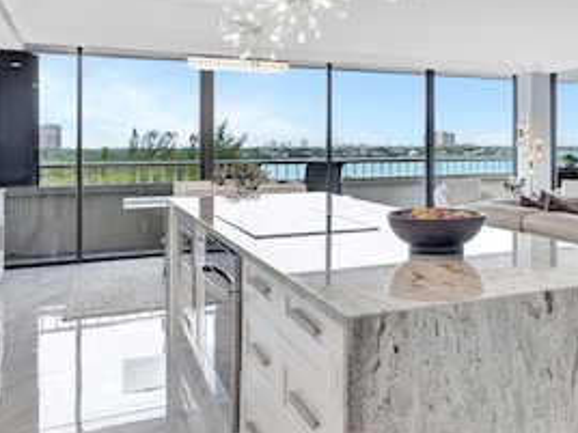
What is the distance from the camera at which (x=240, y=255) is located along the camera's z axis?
8.47 feet

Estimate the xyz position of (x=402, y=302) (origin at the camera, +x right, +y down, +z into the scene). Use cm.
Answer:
(28, 21, 157)

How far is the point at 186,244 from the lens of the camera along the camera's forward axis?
13.4ft

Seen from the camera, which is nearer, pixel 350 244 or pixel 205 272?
pixel 350 244

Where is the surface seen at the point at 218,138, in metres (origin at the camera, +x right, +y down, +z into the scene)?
(-0.78, -0.96, 8.06)

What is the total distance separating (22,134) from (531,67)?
6405 millimetres

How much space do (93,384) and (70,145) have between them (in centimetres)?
444

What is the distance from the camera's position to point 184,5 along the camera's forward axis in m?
5.18

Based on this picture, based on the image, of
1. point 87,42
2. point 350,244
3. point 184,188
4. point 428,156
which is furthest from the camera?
point 428,156

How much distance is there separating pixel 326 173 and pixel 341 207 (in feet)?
15.9

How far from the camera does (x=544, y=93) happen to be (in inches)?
349

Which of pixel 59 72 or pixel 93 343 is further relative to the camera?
pixel 59 72

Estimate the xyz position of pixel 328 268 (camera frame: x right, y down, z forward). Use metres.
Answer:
(0.13, 0.15, 2.00)

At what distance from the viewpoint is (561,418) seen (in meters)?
1.65

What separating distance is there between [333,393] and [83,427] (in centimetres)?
206

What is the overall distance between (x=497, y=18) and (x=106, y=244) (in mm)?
5017

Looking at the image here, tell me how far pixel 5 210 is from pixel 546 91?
693 cm

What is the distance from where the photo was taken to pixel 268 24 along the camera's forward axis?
19.3 feet

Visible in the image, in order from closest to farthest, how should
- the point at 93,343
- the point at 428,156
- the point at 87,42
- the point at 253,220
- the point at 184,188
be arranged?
the point at 253,220, the point at 93,343, the point at 184,188, the point at 87,42, the point at 428,156

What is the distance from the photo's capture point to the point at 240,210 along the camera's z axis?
12.5ft

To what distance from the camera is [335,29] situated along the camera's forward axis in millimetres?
6380

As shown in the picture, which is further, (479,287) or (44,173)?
(44,173)

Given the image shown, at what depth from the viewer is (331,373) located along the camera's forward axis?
162cm
